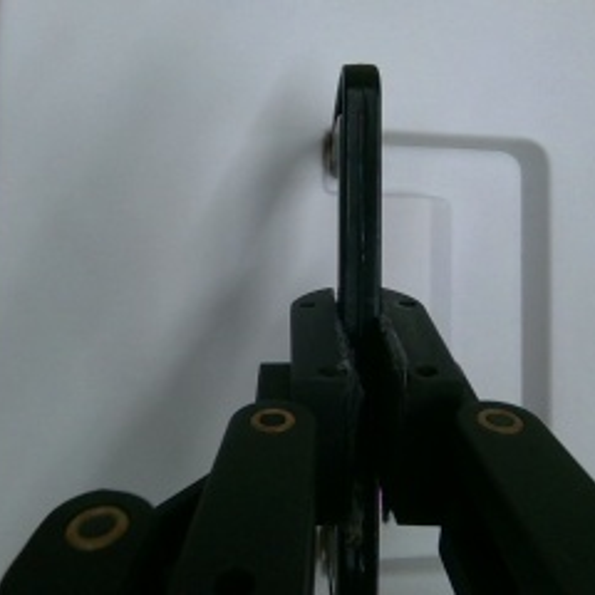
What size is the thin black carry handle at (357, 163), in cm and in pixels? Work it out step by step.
Actual span ≈ 4.9 cm
Edges: (357, 65), (357, 343)
Span in the image = 343 - 65 = 278 px
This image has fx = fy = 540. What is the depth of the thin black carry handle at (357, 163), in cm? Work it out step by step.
Depth = focal length * actual span / span in the image = 540 * 4.9 / 278 = 9.5 cm
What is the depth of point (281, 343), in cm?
12.8
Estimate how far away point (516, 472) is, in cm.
6.4
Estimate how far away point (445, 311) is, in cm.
14.8
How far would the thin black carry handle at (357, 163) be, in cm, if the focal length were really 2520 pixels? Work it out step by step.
Depth = focal length * actual span / span in the image = 2520 * 4.9 / 278 = 44.4 cm
